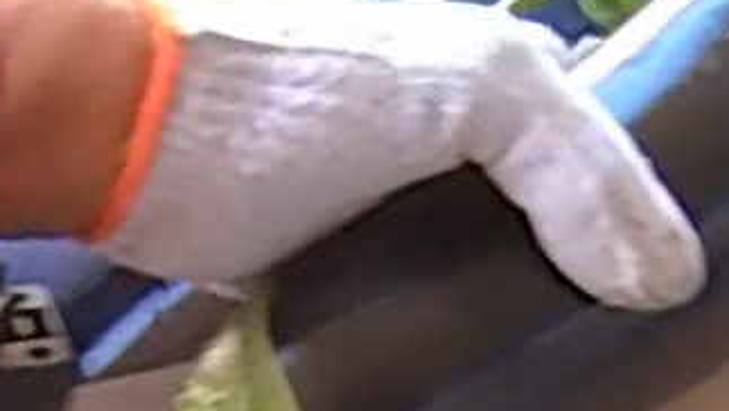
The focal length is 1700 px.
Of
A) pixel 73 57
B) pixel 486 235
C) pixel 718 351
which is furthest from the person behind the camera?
pixel 718 351

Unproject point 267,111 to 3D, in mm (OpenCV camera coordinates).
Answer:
(-19, -18, 327)

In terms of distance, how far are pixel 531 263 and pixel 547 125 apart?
1.36 inches

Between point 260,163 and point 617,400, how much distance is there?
0.349 feet

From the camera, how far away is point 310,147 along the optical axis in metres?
0.329

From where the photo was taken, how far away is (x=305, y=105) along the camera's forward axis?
327 mm

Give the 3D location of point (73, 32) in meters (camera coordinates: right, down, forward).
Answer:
(-0.055, -0.033, 0.322)

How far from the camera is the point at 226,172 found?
0.330 metres

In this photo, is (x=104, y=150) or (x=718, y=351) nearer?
(x=104, y=150)

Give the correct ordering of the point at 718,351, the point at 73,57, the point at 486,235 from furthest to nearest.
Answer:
the point at 718,351 > the point at 486,235 > the point at 73,57

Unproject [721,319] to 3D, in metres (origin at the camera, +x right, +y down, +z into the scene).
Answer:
(0.079, 0.025, 0.382)

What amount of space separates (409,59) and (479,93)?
1.5cm

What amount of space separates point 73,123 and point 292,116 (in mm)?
42

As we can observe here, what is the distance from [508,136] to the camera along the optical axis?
33.6 centimetres

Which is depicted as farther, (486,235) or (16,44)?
(486,235)

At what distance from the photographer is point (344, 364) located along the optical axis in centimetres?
35.2

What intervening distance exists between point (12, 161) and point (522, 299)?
109mm

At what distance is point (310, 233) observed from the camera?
35.4cm

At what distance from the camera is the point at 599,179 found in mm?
336

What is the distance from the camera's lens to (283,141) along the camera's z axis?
0.328m

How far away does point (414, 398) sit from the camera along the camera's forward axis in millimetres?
354

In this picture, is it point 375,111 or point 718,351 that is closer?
point 375,111
